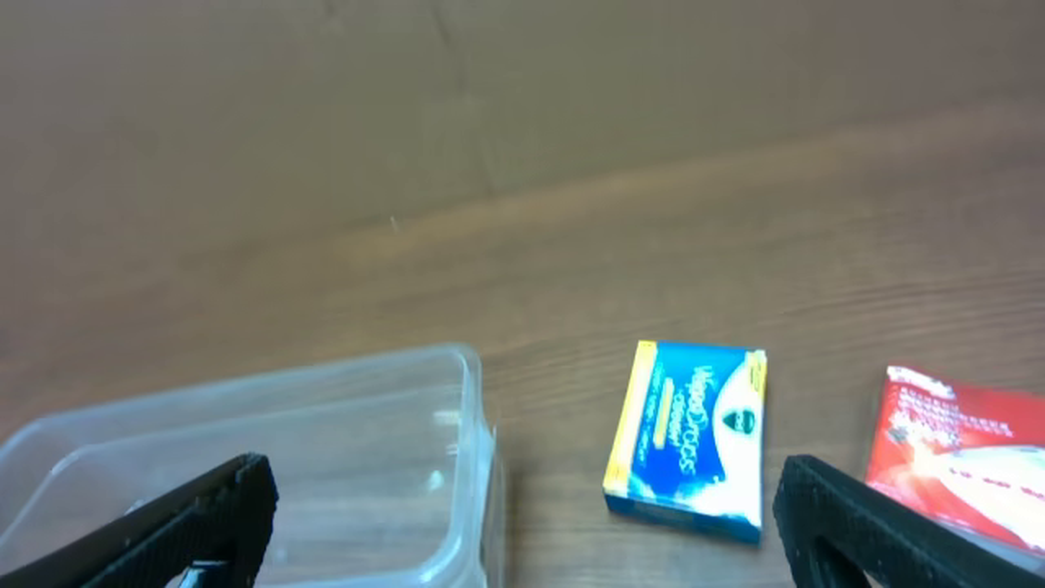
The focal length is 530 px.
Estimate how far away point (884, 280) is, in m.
0.386
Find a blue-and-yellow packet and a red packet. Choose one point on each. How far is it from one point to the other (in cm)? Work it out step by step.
Blue-and-yellow packet: at (683, 472), depth: about 28.7 cm
Red packet: at (956, 464), depth: about 25.5 cm
Offset in the image plane: about 12.4 cm
Depth offset = 28.7 - 25.5 = 3.2 cm
Distance = sqrt(offset in the image plane^2 + depth offset^2) = sqrt(12.4^2 + 3.2^2) = 12.8 cm
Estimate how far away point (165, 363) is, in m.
0.536
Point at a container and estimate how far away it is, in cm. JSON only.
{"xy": [368, 430], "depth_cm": 35.3}
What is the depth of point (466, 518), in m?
0.226
